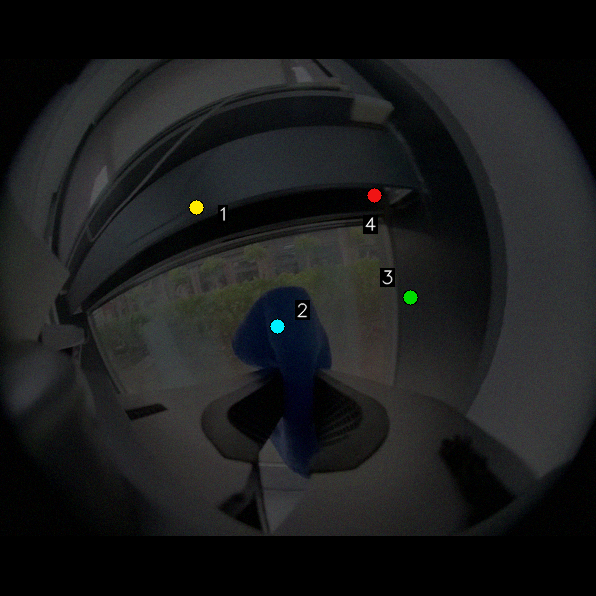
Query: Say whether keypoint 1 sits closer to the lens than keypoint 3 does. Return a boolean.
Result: true
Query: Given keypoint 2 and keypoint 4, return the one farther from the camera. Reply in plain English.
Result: Between keypoint 4 and keypoint 2, the one that lies farther from the camera is keypoint 4.
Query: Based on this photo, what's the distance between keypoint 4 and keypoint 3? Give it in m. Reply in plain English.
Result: The actual distance between keypoint 4 and keypoint 3 is close to 0.121 metres.
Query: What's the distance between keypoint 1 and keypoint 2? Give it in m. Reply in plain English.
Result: Keypoint 1 and keypoint 2 are 0.107 metres apart.
